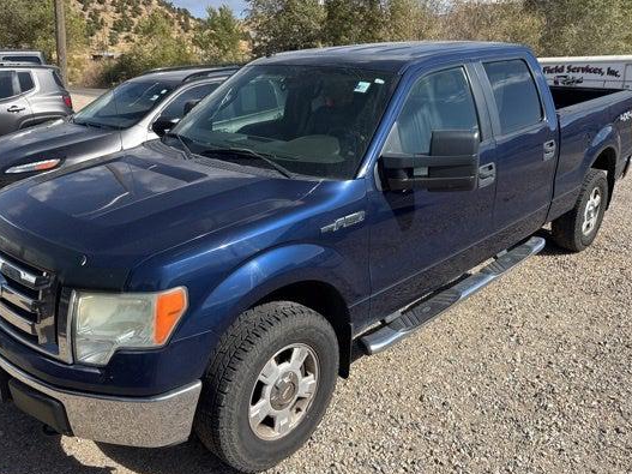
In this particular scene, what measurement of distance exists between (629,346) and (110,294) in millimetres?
3323

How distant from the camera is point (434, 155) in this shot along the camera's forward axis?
9.82 ft

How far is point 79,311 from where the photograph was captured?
233 cm

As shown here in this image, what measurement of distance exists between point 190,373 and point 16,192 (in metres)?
1.44

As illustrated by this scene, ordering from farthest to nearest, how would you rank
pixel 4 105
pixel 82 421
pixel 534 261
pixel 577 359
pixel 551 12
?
pixel 551 12
pixel 4 105
pixel 534 261
pixel 577 359
pixel 82 421

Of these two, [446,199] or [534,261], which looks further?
[534,261]

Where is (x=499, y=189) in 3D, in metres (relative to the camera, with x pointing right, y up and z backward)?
(1.19, 0.31, -4.02)

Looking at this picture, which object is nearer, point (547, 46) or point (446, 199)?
point (446, 199)

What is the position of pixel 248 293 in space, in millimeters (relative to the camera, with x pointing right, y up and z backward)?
(-274, -230, -2492)

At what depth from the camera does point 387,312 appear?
11.2ft

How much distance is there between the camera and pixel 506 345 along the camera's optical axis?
4.04 m

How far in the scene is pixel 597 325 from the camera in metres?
4.30

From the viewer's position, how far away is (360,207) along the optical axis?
117 inches

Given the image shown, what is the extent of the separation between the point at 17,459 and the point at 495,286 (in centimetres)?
361

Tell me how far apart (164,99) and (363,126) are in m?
3.92

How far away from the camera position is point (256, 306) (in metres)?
2.65

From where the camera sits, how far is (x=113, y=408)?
2354mm

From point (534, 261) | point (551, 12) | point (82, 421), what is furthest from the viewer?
point (551, 12)

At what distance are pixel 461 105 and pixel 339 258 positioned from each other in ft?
4.89

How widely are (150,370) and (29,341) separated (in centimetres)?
60

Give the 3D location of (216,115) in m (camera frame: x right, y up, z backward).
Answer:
(-0.63, 0.77, -3.87)

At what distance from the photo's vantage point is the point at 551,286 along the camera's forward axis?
16.3 feet

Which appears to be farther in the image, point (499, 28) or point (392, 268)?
point (499, 28)
